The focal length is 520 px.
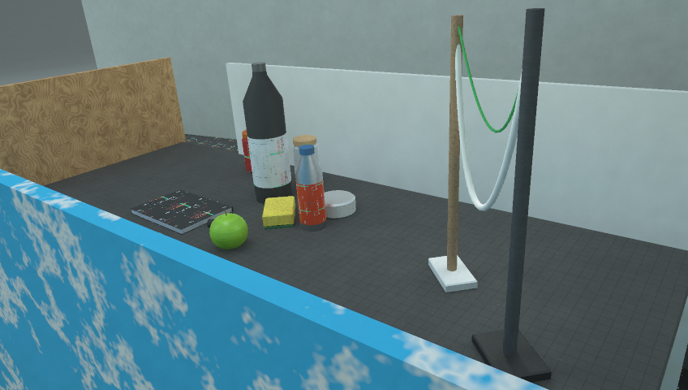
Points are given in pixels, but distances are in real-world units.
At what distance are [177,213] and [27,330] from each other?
491 millimetres

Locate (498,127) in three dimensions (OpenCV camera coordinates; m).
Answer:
(0.383, -0.168, 1.288)

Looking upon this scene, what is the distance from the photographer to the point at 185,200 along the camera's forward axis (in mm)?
1215

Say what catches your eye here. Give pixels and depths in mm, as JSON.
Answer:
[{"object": "bottle", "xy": [267, 136], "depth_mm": 1133}, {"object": "can", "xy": [339, 204], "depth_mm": 1084}, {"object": "book", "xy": [181, 211], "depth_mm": 1154}]

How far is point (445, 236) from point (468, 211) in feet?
0.407

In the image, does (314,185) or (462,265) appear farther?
(314,185)

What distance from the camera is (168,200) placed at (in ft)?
4.007

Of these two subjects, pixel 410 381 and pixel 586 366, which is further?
pixel 586 366

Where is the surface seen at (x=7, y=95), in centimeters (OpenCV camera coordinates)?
(-84.2, -24.9, 130.2)

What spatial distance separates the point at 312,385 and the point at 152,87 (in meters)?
1.488

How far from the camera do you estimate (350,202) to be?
3.591ft

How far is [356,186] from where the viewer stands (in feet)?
4.149

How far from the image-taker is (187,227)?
1079mm

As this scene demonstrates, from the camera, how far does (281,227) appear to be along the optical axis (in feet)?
3.517

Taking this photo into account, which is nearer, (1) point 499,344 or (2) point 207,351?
(2) point 207,351

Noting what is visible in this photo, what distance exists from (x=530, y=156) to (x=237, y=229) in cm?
58.5

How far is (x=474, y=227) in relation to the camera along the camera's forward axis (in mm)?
1025

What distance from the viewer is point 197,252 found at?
14.70 inches
